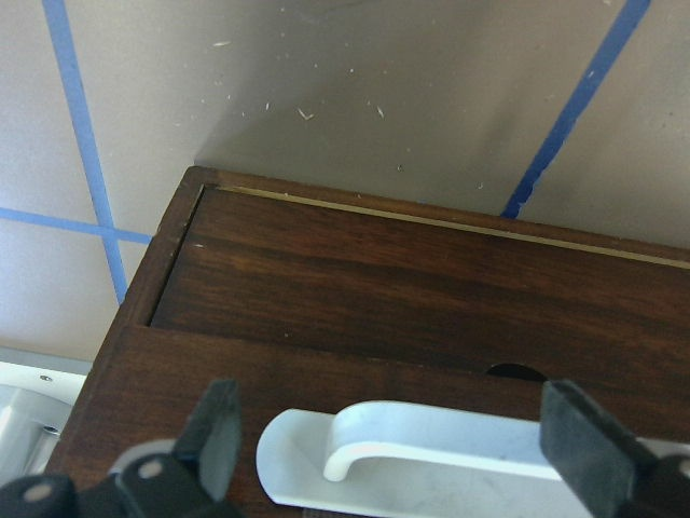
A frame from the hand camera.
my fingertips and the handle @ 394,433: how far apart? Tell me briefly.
Around 0.019m to the handle @ 394,433.
